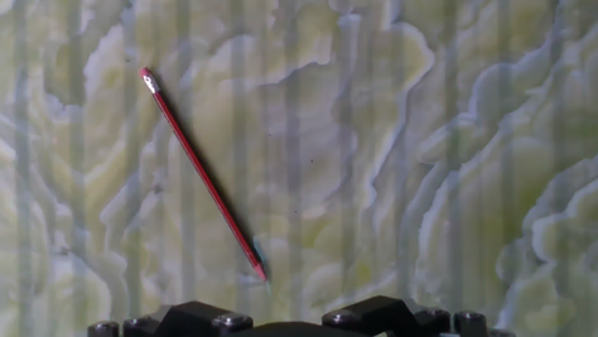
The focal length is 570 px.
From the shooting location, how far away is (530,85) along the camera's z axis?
422 mm

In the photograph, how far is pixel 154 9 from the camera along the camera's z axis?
414 mm

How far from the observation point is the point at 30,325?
421mm

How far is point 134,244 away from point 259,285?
0.317ft

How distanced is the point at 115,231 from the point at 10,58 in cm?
14.7

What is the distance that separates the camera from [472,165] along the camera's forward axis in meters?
0.423

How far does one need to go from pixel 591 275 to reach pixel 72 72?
40.9 centimetres

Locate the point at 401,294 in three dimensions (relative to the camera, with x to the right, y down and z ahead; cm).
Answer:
(7.6, 9.3, 42.5)

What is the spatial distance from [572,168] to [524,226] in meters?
0.056

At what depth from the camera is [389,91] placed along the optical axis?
42.0 cm

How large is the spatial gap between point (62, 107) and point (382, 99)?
23.5 centimetres

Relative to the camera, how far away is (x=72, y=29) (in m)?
0.413

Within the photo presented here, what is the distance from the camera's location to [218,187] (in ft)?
1.379

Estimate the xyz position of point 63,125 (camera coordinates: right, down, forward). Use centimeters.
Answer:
(-17.2, -3.1, 41.6)

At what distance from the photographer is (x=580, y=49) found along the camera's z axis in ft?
1.384

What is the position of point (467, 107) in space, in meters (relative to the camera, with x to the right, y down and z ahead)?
(0.125, -0.045, 0.421)

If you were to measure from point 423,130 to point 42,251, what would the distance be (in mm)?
293

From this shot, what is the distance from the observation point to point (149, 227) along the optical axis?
0.420m
